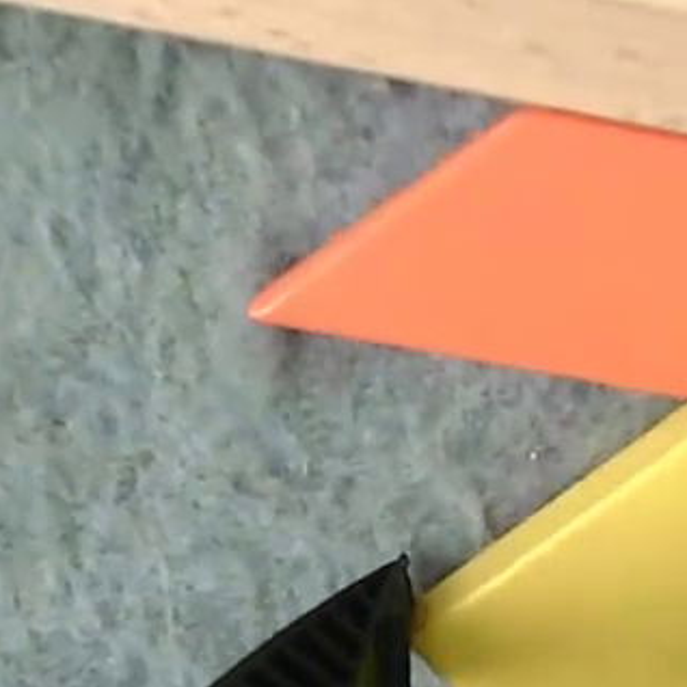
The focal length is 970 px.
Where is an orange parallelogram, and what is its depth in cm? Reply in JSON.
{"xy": [610, 253], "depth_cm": 9.3}
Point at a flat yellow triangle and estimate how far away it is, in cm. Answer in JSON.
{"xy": [675, 644], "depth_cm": 11.4}
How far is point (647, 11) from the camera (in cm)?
8.4
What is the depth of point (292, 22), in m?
0.087
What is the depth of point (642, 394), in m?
0.108
